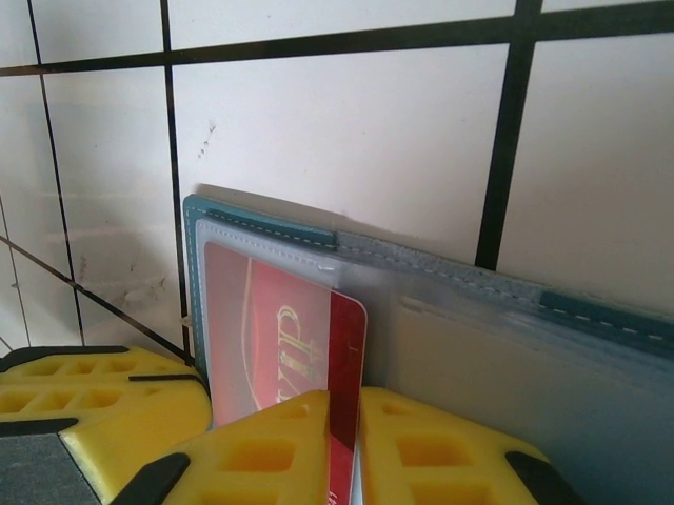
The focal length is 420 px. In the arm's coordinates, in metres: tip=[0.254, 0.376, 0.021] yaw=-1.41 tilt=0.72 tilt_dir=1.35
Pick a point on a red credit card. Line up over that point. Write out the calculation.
Red credit card: at (279, 316)
Going straight down, the gripper lands at: (345, 410)
Error right in the picture ≈ -0.018 m
Error up in the picture ≈ 0.020 m
Picture right, in the arm's axes = (cos(yaw), sin(yaw)) = (cos(-1.41), sin(-1.41)) = (0.160, -0.987)
Picture up, in the arm's axes = (-sin(yaw), cos(yaw)) = (0.987, 0.160)
Move = error right × picture right + error up × picture up = -0.018 × (0.160, -0.987) + 0.020 × (0.987, 0.160) = (0.017, 0.021) m
Target = tip + move = (0.254, 0.376) + (0.017, 0.021) = (0.271, 0.397) m
Length of the move = √(0.017² + 0.021²) = 0.027 m
Lined up before moving (within 0.02 m)? 0.027 ≥ 0.02, so no
